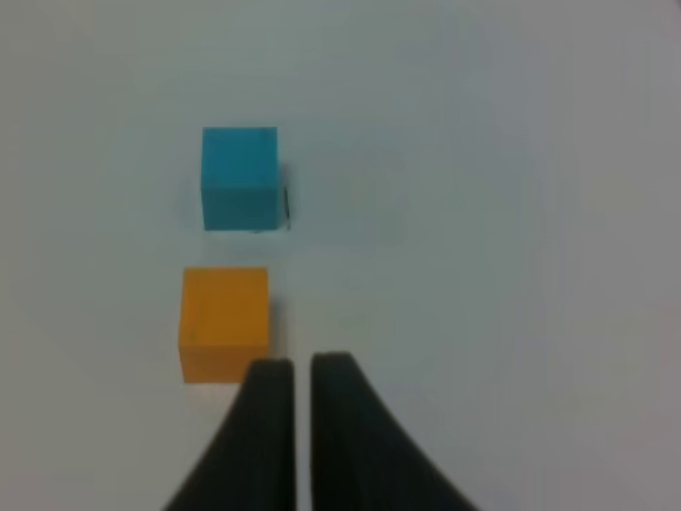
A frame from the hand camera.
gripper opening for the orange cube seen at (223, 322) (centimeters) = 4.0
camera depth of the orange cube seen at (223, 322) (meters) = 0.366
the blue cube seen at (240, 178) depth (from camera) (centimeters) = 41.7
